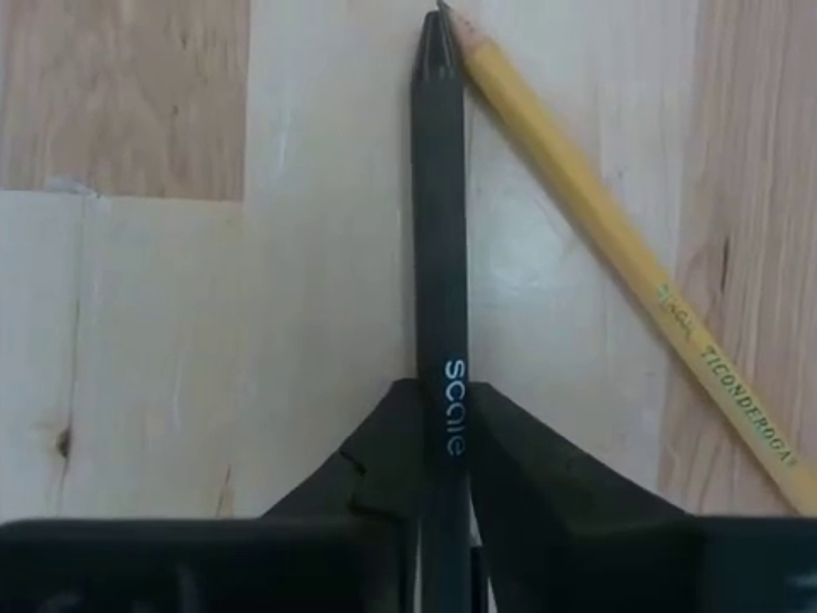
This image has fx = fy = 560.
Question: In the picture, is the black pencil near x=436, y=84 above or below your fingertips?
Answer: Above.

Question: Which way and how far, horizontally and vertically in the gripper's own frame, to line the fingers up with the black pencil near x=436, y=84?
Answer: Left 2 millimetres and up 59 millimetres.

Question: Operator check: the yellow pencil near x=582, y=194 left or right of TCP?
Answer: Right.

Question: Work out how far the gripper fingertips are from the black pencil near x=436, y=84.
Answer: 59 millimetres.

